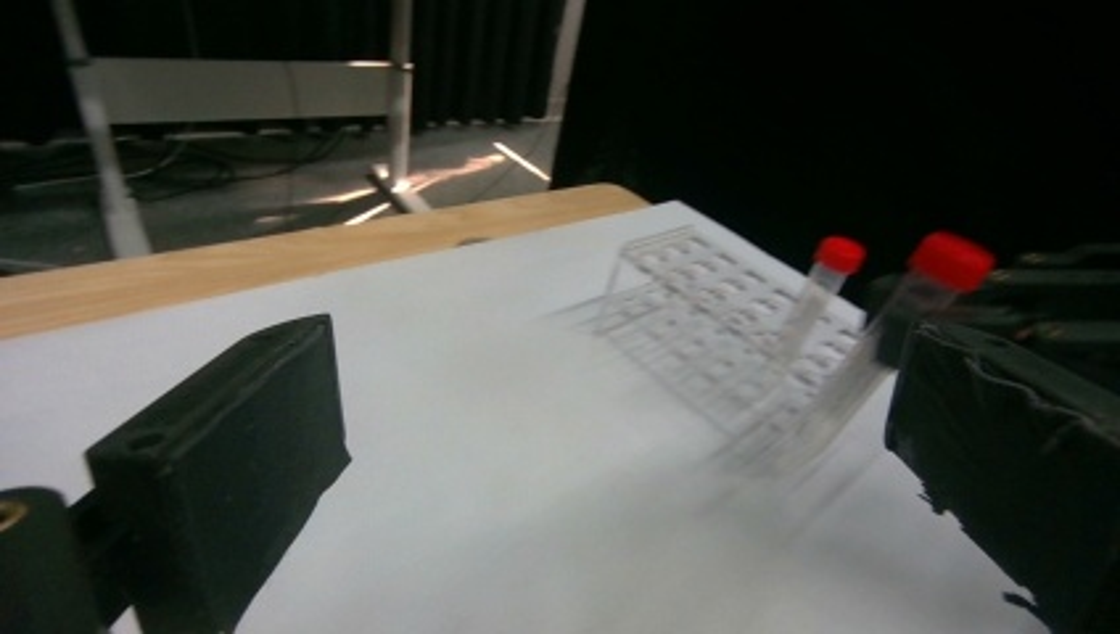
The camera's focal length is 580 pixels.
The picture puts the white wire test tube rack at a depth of 14.9 inches.
